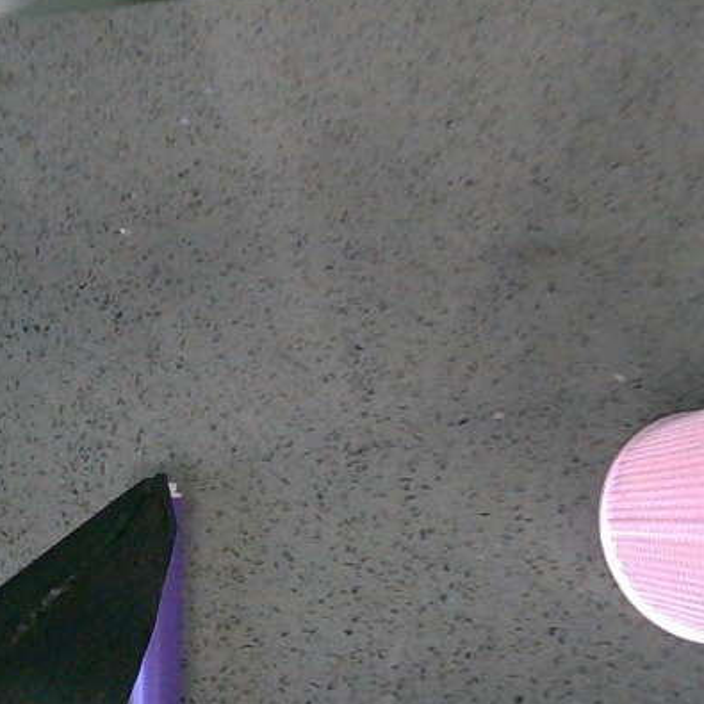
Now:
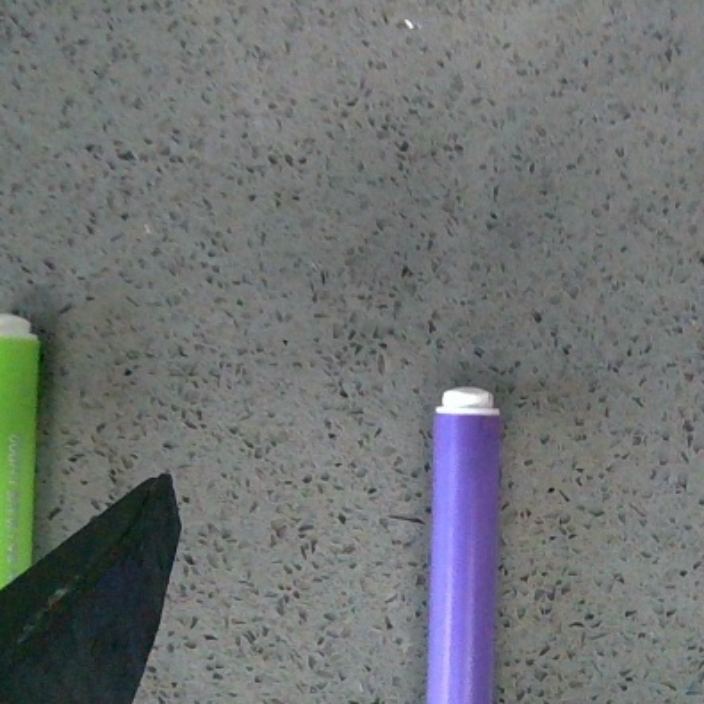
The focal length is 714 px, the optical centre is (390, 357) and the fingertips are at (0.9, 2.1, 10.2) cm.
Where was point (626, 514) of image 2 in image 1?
[279, 562]
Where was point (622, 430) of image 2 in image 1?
[274, 502]
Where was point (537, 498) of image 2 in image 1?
[215, 555]
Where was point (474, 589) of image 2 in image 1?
[163, 625]
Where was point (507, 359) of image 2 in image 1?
[192, 458]
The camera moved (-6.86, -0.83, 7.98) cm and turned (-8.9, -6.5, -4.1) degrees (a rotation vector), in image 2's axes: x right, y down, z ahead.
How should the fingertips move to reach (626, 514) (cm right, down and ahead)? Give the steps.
Same point in image 1: (279, 562)
Lens distortion: small
Corrected for the turn = (279, 562) rotated by (8.9, 6.5, 4.1) degrees = (353, 439)
Shift in x = 353 - 626 = -273 px
Pixels from centre = 353 - 390 = -37 px
Depth = (focal length * move right - pixels from centre * move ahead) / shift = (714 * (-6.86) - (-37) * 7.98) / (-273) = (-4898.04 - (-295.26)) / (-273) = -4602.78 / (-273) = 16.9 cm
Right of the camera = (x - centre x) * depth / focal length = (626 - 390) * 16.9 / 714 = 5.6 cm
Down from the camera = (y - centre y) * depth / focal length = (514 - 357) * 16.9 / 714 = 3.7 cm
From the fingertips = (right, down, depth) - fingertips = (5.6, 3.7, 16.9) - (0.9, 2.1, 10.2) = (4.7, 1.6, 6.7) cm
Would closing now pinch that exact spot? no
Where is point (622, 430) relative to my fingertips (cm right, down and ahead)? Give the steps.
Same point in image 1: (274, 502)
Lens distortion: small
Corrected for the turn = (274, 502) rotated by (8.9, 6.5, 4.1) degrees = (352, 383)
Shift in x = 352 - 622 = -270 px
Pixels from centre = 352 - 390 = -38 px
Depth = (focal length * move right - pixels from centre * move ahead) / shift = (714 * (-6.86) - (-38) * 7.98) / (-270) = (-4898.04 - (-303.24)) / (-270) = -4594.8 / (-270) = 17.0 cm
Right of the camera = (x - centre x) * depth / focal length = (622 - 390) * 17.0 / 714 = 5.5 cm
Down from the camera = (y - centre y) * depth / focal length = (430 - 357) * 17.0 / 714 = 1.7 cm
From the fingertips = (right, down, depth) - fingertips = (5.5, 1.7, 17.0) - (0.9, 2.1, 10.2) = (4.6, -0.4, 6.8) cm
Would closing now pinch that exact spot? no
